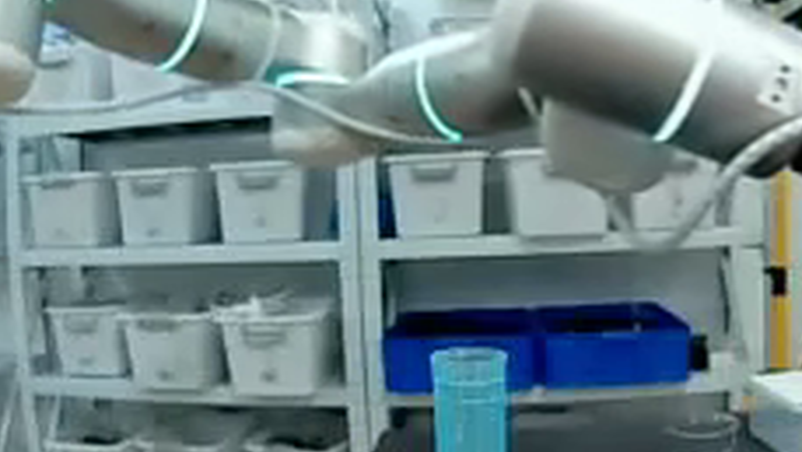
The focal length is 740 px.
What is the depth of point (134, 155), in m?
2.51
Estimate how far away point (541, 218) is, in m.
1.98
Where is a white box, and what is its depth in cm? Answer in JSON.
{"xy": [443, 183], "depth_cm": 206.7}
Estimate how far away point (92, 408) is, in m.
2.37
